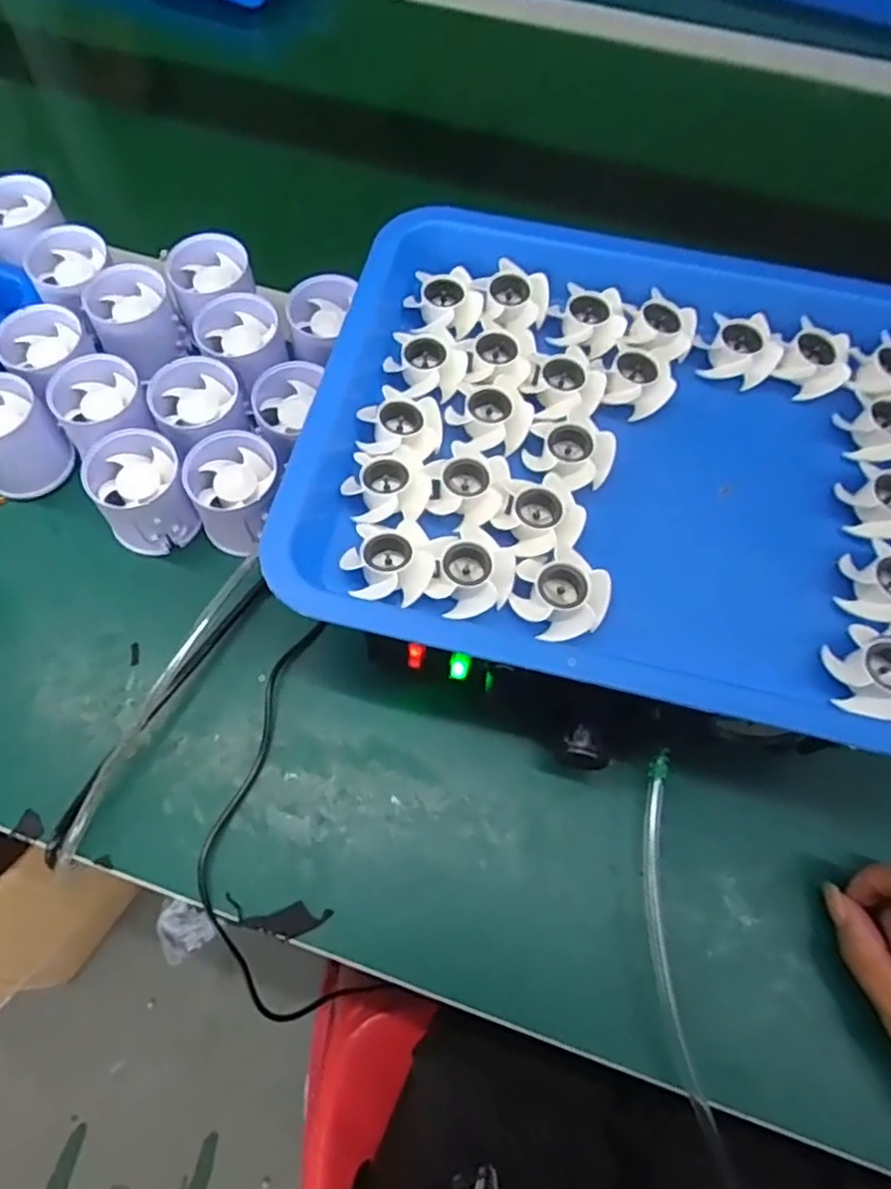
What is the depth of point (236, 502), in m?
0.371
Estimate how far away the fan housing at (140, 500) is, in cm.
39.2
